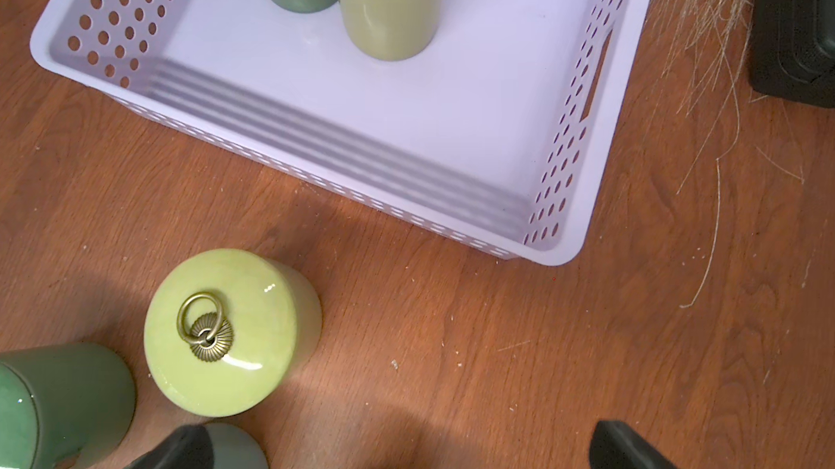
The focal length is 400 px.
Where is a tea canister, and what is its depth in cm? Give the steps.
Position in the image: (233, 322)
Opposite edges: (172, 271), (280, 383)
Span in the image = √((280 − 172)² + (383 − 271)²) = 156 px
Physical span ≈ 7.6 cm
Distance from the camera = focal length × physical span ÷ span in the image = 400 × 7.6 ÷ 156 = 19.5 cm
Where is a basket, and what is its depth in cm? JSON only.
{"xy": [464, 138], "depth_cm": 31.1}
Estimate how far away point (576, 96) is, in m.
0.280
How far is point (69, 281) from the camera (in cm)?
28.4
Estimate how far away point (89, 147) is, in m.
0.302
